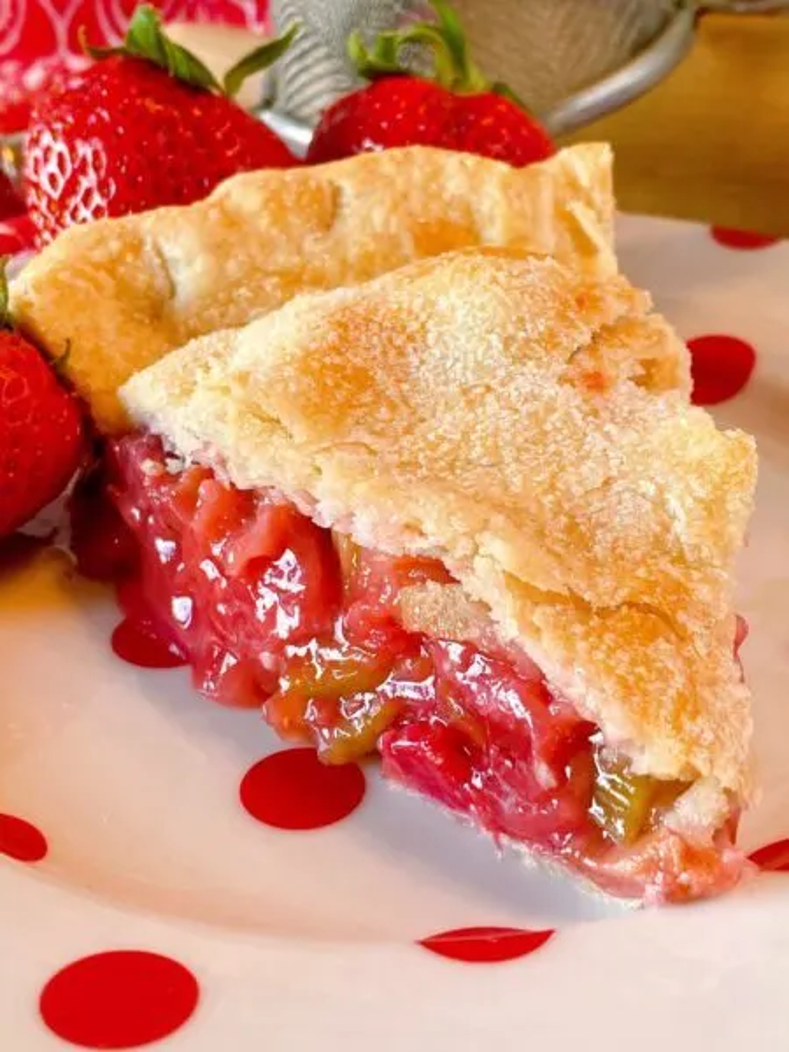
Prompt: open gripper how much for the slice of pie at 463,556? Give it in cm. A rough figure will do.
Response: The slice of pie at 463,556: about 9 cm.

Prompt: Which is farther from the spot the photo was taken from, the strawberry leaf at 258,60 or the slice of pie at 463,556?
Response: Farther: the strawberry leaf

